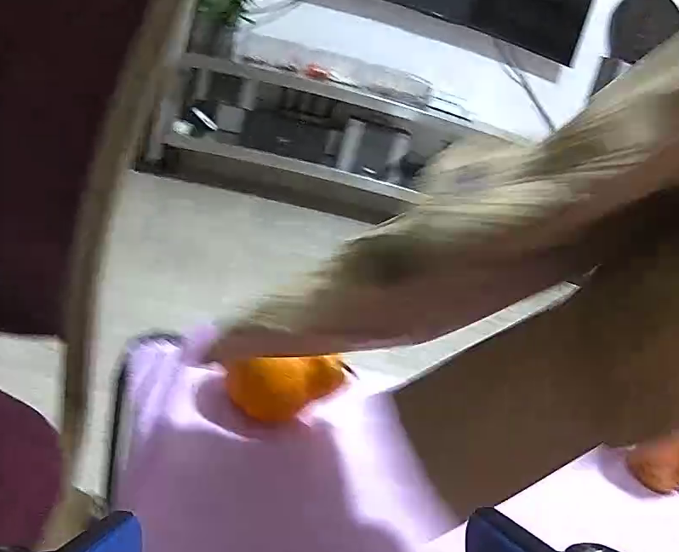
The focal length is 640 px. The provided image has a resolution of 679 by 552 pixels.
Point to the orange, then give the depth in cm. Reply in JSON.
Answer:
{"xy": [283, 389], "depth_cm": 56.8}

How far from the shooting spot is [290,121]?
244.0cm

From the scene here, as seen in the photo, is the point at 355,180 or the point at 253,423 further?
the point at 355,180

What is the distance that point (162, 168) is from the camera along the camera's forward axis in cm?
244.9

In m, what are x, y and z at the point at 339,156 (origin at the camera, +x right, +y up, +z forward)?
(0.001, 0.465, 2.434)

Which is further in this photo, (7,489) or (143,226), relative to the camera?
(143,226)

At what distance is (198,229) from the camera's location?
2019mm

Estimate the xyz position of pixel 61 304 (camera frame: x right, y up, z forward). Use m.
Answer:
(-0.221, -0.018, 0.472)

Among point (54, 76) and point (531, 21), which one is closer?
point (54, 76)

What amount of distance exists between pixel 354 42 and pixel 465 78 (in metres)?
0.48

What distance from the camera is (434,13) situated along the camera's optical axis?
2.38 meters

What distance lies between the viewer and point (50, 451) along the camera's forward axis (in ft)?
1.47

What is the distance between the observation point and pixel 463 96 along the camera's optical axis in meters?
2.56

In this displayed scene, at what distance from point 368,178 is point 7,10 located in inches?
79.37

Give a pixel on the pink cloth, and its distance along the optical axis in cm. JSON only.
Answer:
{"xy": [288, 534], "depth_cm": 47.4}

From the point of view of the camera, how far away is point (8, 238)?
455 millimetres

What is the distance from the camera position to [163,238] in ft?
6.15

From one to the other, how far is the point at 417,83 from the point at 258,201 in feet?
2.60

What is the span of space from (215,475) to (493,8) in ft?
7.78
